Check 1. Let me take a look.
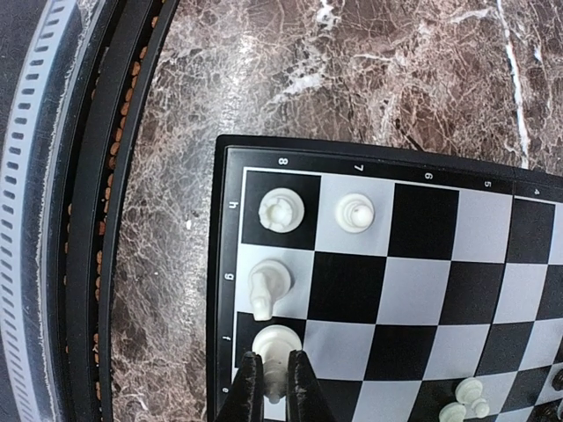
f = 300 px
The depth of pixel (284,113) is five inches.
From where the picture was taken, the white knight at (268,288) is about four inches away.
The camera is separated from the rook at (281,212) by five inches.
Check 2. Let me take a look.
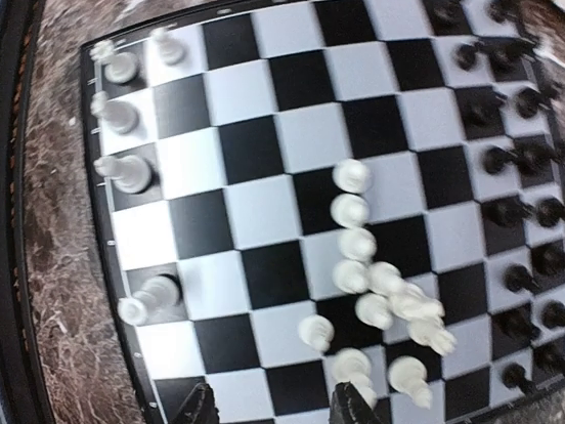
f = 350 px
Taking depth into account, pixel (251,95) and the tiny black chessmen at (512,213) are six inches apart.
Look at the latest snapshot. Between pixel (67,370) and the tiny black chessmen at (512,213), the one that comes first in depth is the tiny black chessmen at (512,213).
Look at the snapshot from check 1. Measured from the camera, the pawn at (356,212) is five inches away.
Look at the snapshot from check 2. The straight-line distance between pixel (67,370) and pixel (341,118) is nine inches.
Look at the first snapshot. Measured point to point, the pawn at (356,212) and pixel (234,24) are five inches apart.
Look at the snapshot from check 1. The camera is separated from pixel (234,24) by five inches.
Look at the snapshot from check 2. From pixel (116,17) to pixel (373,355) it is ten inches.
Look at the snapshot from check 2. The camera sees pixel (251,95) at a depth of seven inches.
